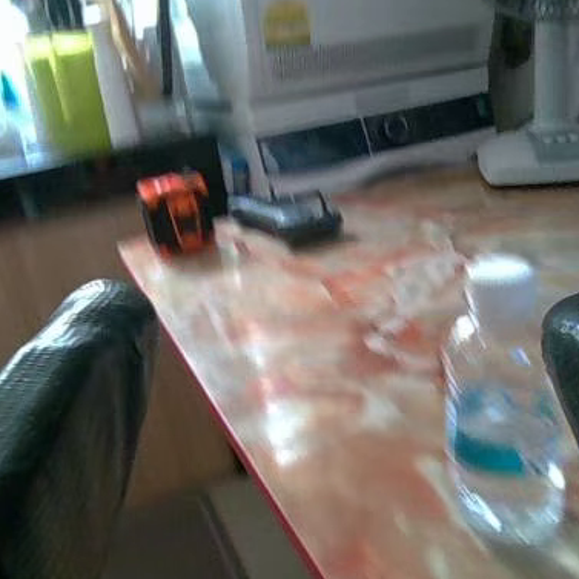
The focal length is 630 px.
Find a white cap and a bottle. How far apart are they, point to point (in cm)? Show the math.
White cap: pixel (499, 281), depth ≈ 27.0 cm
Bottle: pixel (502, 409), depth ≈ 27.9 cm
Gap in the image plane ≈ 5.7 cm
Depth gap = 27.9 − 27.0 = 0.9 cm
Total distance = √(gap in the image plane² + depth gap²) = √(5.7² + 0.9²) = 5.8 cm
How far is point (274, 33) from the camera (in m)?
1.115
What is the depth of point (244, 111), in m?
1.175
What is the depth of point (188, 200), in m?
0.806
